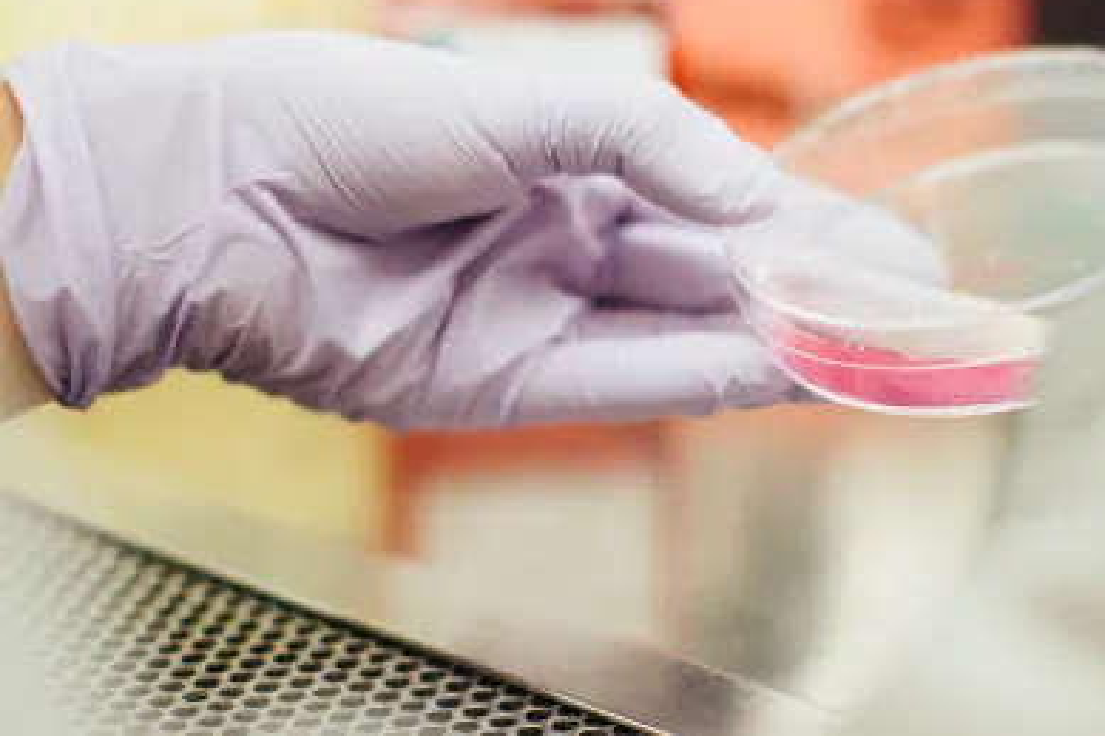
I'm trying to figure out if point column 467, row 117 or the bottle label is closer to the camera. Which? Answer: point column 467, row 117
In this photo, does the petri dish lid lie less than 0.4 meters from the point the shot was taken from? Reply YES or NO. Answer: NO
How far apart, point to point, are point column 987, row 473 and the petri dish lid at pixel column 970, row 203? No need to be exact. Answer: 0.07 meters
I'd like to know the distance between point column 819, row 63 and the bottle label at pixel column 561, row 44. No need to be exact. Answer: 0.06 meters
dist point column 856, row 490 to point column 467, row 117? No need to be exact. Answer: 0.14 meters
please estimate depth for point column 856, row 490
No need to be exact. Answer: 0.58 meters
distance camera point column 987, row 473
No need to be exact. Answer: 0.59 meters
